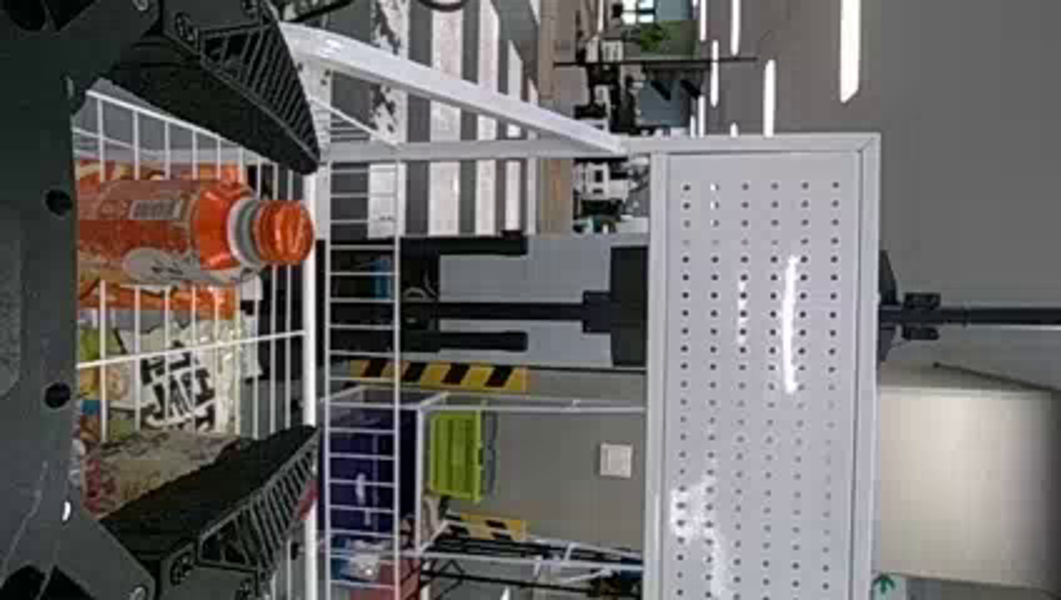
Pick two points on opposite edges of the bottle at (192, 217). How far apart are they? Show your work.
Physical size ≈ 5.8 cm
Edge pixels: (190, 180), (197, 283)
Size in the image = sqrt((197 - 190)^2 + (283 - 180)^2) = 103 px
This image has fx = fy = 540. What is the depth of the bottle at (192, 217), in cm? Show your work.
Distance = focal length * physical size / size in the image = 540 * 5.8 / 103 = 30.4 cm
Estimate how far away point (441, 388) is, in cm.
224.3
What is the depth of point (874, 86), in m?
3.323
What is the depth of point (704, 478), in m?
0.482
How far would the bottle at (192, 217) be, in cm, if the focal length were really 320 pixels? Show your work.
Distance = focal length * physical size / size in the image = 320 * 5.8 / 103 = 18.0 cm
